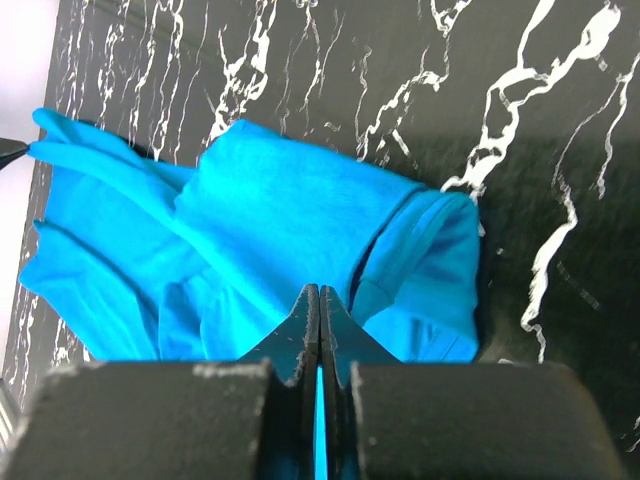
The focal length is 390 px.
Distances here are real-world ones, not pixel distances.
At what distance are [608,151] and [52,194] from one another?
64.2cm

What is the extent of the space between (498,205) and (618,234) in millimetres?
49

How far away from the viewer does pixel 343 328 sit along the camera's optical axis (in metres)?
0.102

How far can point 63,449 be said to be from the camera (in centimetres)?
3.0

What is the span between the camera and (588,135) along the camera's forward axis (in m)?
0.165

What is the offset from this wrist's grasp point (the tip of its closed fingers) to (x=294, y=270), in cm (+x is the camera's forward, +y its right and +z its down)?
(7.1, -1.5, -0.5)

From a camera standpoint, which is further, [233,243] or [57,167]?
[57,167]

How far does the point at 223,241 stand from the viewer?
25.8cm

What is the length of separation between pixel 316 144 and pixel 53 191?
0.479 meters

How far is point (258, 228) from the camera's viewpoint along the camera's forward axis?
245 mm

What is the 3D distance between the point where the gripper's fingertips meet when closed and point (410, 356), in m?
0.080

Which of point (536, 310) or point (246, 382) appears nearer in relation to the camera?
point (246, 382)

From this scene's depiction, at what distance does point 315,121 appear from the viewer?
261 mm

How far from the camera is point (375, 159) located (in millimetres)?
230

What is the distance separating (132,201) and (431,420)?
431mm

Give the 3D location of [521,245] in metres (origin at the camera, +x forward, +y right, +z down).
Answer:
(0.178, 0.090, 0.001)

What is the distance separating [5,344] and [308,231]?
0.733 metres

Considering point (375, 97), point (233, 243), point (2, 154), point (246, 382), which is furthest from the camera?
point (2, 154)

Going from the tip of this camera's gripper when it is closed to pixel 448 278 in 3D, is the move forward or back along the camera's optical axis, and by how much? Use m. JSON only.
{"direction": "forward", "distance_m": 0.037}

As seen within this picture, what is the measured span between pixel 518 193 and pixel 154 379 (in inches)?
7.23

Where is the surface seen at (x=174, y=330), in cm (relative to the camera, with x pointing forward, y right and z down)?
(31.8, -12.2, 7.0)

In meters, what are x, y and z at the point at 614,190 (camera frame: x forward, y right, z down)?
(0.158, 0.118, -0.022)

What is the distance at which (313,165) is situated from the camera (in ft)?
0.758

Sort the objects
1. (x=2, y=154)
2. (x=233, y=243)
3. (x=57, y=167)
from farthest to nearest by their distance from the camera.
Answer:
(x=57, y=167)
(x=2, y=154)
(x=233, y=243)

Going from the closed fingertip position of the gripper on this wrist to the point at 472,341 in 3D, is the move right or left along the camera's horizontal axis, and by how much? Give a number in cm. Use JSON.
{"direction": "right", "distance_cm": 7.2}

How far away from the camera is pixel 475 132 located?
0.637 feet

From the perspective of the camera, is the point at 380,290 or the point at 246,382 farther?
the point at 380,290
